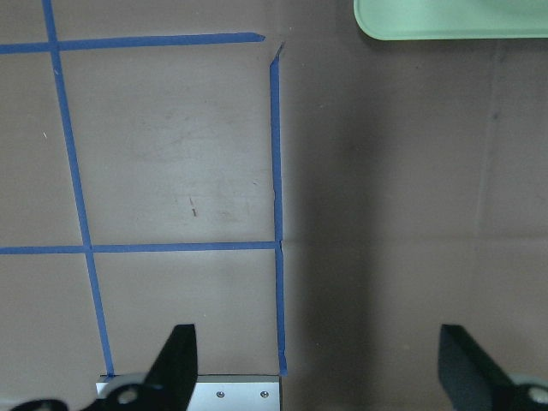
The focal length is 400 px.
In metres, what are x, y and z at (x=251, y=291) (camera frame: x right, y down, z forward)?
(-0.039, 0.113, 0.523)

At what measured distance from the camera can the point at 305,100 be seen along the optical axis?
0.45m

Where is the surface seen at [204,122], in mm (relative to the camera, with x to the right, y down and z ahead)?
(-88, -95, 457)

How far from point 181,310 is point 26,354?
0.787 ft

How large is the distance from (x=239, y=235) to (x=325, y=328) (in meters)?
0.17

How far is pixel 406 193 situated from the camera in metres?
0.48

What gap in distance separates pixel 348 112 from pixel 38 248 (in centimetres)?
42.2

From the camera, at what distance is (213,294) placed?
1.725 feet

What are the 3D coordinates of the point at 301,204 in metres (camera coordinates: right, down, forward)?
(0.025, -0.001, 0.486)

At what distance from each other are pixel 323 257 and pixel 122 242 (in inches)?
10.01

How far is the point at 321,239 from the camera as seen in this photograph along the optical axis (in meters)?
0.50

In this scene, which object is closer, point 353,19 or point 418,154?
point 353,19

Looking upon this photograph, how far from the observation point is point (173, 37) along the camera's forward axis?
0.43 meters

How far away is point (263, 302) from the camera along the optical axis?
1.732 feet

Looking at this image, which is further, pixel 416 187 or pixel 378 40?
pixel 416 187

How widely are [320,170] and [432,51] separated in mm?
176

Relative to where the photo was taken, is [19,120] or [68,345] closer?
[19,120]

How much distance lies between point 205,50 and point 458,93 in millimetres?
283

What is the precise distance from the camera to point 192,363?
0.14m

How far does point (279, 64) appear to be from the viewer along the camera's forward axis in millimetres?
438

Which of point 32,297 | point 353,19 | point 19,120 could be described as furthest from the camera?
point 32,297

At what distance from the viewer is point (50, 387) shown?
57.8 cm

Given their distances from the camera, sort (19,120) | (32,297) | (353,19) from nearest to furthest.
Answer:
1. (353,19)
2. (19,120)
3. (32,297)
